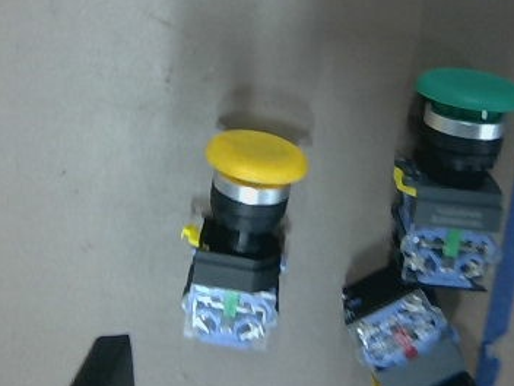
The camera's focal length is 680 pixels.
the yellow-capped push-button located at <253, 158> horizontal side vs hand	left
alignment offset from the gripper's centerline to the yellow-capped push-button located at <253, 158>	left: 23 mm and up: 28 mm
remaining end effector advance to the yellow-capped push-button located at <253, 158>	86 mm
